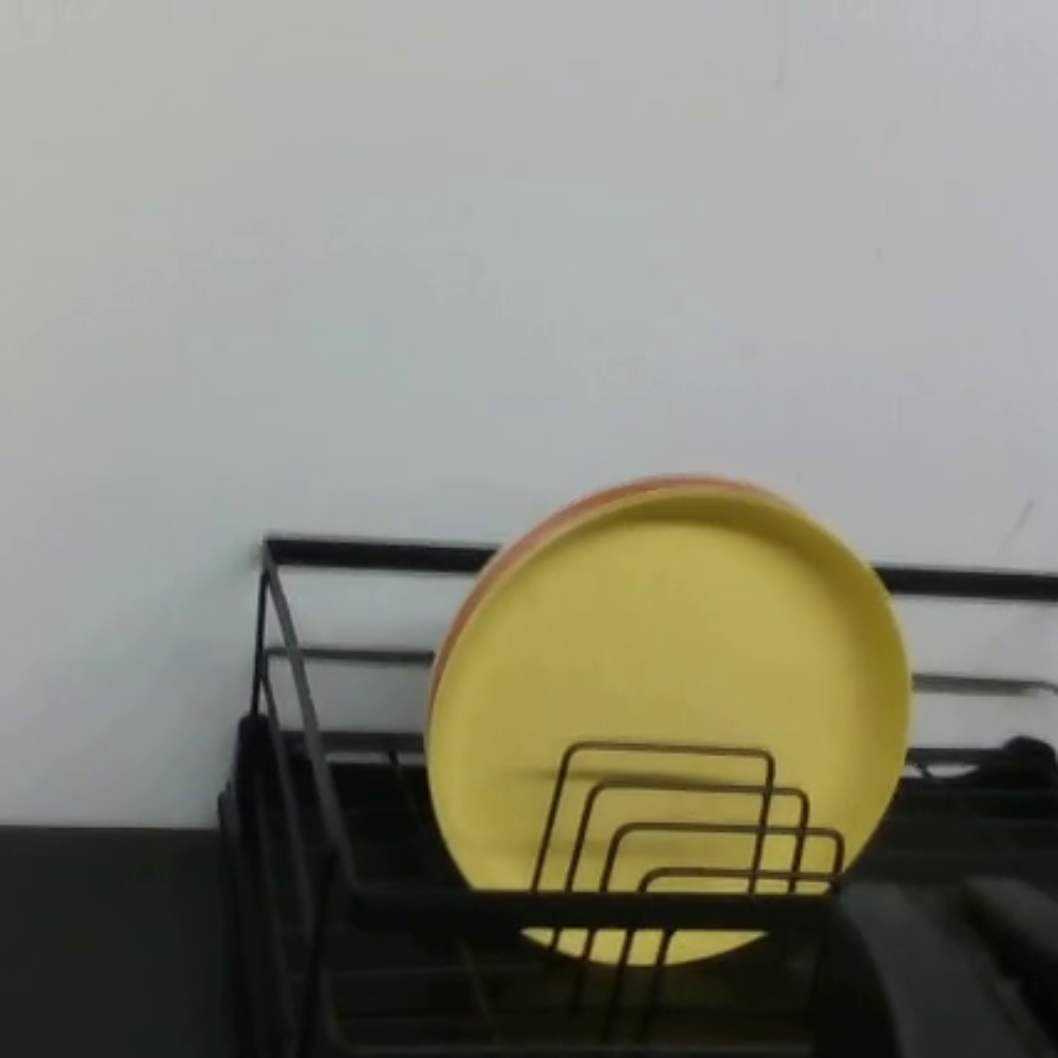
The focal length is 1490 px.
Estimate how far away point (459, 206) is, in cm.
67.1
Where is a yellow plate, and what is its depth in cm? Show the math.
Position in the image: (675, 608)
Opposite edges: (434, 683), (908, 683)
Span in pixels = 908 - 434 = 474 px
Real span ≈ 19.6 cm
Distance = focal length · real span / span in pixels = 1490 · 19.6 / 474 = 61.6 cm
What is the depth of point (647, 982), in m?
0.62
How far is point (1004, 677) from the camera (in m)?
0.79
